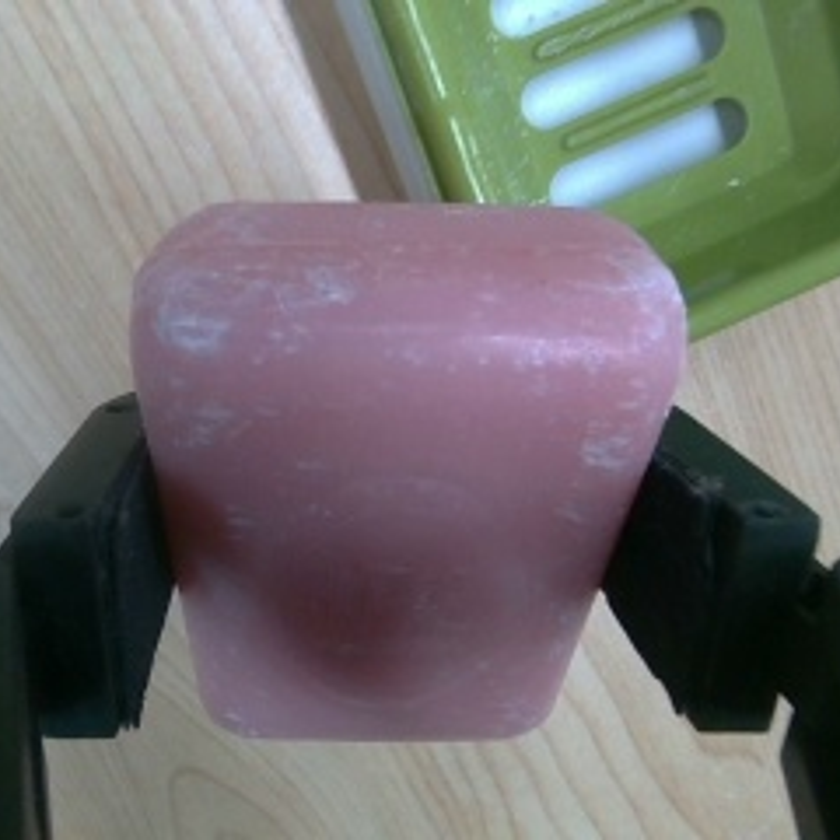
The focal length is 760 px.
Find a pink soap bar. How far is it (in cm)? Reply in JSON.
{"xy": [407, 358], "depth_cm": 6.4}
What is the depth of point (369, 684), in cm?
9.0
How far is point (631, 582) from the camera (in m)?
0.08
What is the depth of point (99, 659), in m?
0.07
